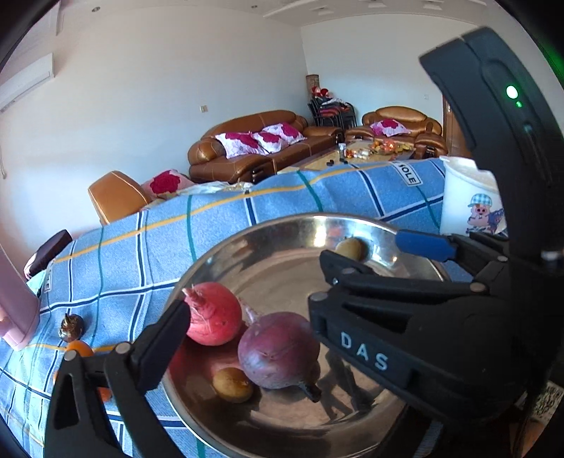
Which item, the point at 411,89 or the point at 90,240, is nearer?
the point at 90,240

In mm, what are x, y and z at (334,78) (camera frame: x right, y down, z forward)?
(1040, -2958, 3414)

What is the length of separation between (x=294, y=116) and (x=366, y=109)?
4.646ft

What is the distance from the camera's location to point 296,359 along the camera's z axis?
0.10m

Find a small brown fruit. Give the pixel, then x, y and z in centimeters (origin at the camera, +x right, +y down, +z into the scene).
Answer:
[231,384], at (-3.2, 10.0, 11.1)

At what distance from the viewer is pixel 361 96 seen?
330.2 centimetres

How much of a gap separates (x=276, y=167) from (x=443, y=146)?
2.26m

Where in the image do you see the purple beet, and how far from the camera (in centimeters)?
[279, 348], 10.4 centimeters

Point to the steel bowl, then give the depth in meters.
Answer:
(247, 243), 0.227 meters

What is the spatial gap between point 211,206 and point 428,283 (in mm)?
237

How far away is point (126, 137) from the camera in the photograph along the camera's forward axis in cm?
172.0

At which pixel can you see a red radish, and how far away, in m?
[211, 313], 0.136 m

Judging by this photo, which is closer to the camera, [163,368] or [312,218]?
[163,368]

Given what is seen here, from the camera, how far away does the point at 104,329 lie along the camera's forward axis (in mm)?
171

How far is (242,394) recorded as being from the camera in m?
0.11

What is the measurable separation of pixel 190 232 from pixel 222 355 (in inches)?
5.87

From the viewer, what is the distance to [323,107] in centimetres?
338.2

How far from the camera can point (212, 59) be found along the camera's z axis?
216.7 centimetres

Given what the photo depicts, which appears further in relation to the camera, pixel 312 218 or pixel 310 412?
pixel 312 218

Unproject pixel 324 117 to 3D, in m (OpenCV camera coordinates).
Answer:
(0.751, -1.996, 3.451)

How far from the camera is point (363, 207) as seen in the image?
0.26m
